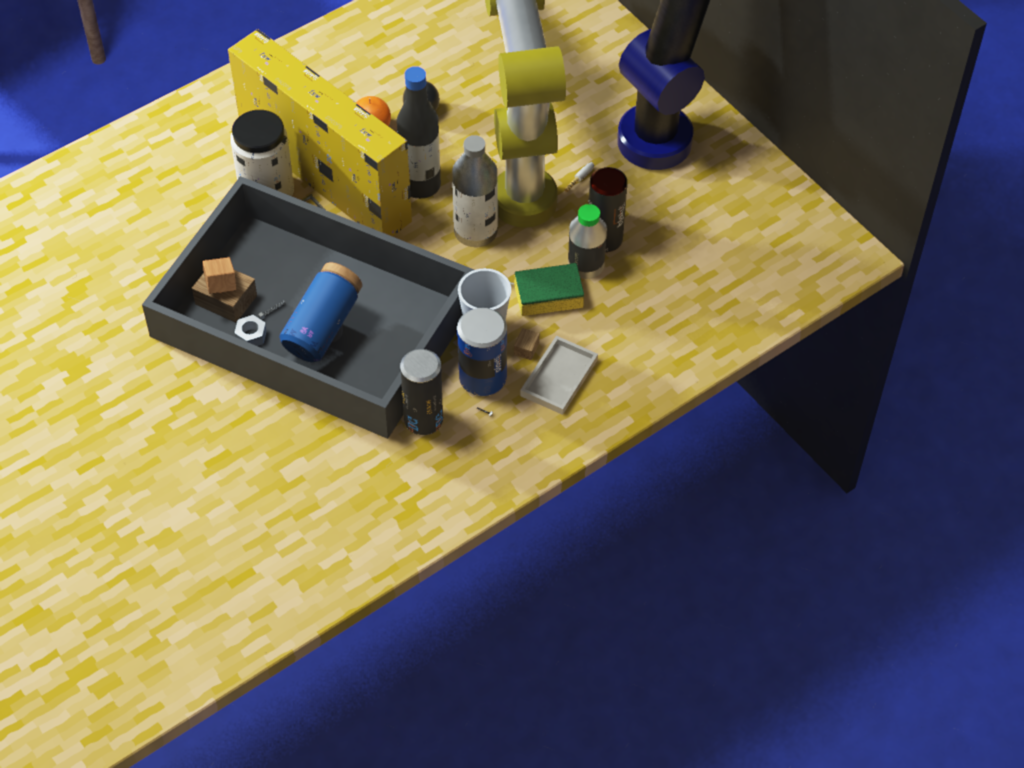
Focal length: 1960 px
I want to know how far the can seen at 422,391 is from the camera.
The depth is 2.56 metres.

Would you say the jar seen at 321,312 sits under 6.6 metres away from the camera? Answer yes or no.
Yes.

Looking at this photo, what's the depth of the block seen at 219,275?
Close to 2.70 metres.

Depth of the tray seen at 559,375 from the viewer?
Estimated at 2.71 metres.

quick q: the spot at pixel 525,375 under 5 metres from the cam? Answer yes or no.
Yes.

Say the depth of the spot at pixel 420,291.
I'd say 2.79 metres.

